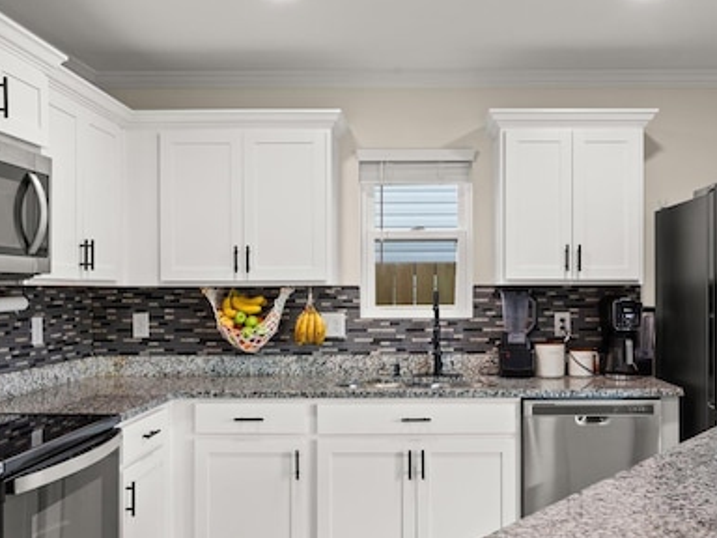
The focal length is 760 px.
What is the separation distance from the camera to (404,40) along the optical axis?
11.7 feet

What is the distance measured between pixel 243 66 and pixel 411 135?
934 mm

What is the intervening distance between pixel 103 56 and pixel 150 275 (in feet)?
3.67

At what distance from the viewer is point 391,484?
3.33 meters

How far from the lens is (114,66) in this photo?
4106 millimetres

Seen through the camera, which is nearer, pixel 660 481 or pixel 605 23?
pixel 660 481

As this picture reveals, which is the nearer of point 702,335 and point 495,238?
point 702,335

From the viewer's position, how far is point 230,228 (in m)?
3.78

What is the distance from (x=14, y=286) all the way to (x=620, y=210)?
111 inches

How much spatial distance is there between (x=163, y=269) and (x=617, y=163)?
2.28m

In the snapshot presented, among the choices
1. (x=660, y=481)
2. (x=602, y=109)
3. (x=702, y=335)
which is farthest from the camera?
(x=602, y=109)

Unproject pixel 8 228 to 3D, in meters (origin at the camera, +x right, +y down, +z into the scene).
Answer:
(-1.14, -0.13, 2.62)

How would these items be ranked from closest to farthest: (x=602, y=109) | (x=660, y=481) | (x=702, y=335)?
1. (x=660, y=481)
2. (x=702, y=335)
3. (x=602, y=109)

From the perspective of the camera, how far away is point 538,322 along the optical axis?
157 inches

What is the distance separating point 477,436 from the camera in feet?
10.9

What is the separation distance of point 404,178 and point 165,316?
4.81 feet

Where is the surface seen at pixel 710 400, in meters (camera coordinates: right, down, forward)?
(1.49, 0.56, 3.08)

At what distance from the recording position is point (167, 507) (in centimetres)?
334

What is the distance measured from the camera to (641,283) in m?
3.83

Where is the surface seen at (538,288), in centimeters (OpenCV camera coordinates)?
(96, 10, 399)

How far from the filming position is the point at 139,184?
3840 mm

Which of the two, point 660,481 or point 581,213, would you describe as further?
point 581,213

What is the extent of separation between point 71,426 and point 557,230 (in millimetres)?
2327
